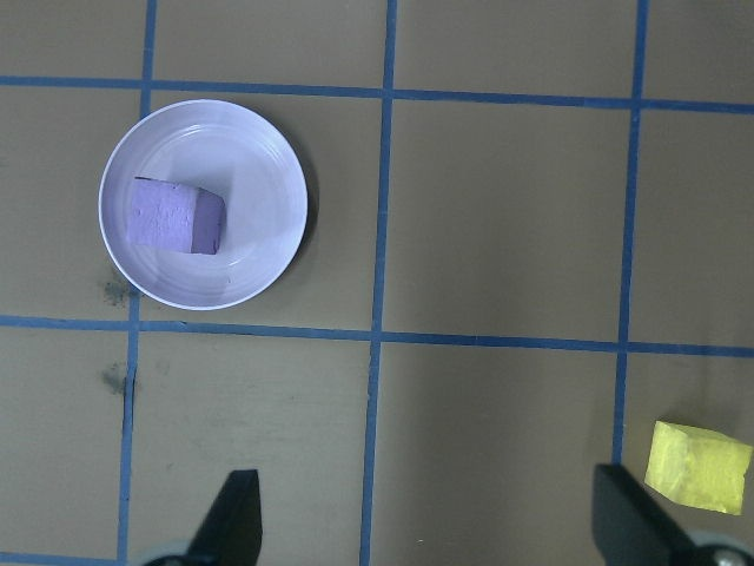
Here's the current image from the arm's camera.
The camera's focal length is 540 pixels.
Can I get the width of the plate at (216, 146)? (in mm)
approximately 197 mm
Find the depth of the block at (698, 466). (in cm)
approximately 46.4 cm
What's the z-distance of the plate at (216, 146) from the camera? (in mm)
approximately 536 mm
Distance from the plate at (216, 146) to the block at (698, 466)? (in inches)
approximately 20.8 in
